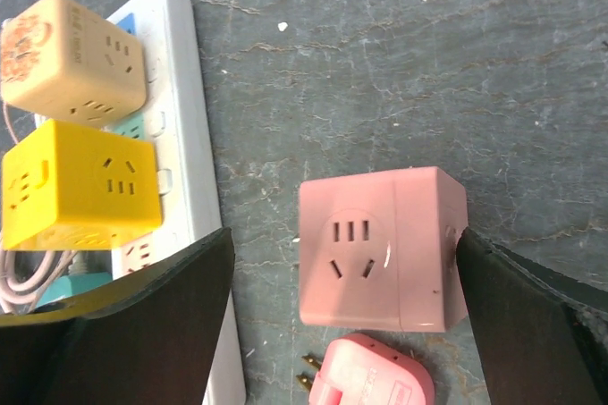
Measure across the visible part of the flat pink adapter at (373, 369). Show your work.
Physical span ≈ 5.3 cm
Endpoints: (319, 369), (426, 369)
Apparent span = 426 - 319 = 107 px
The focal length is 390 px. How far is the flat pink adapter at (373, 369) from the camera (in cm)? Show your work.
Distance = focal length * physical span / apparent span = 390 * 5.3 / 107 = 19.3 cm
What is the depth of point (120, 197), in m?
0.219
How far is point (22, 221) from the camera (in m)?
0.204
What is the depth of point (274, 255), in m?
0.236
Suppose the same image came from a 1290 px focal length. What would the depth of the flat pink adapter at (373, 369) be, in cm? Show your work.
Distance = focal length * physical span / apparent span = 1290 * 5.3 / 107 = 63.9 cm
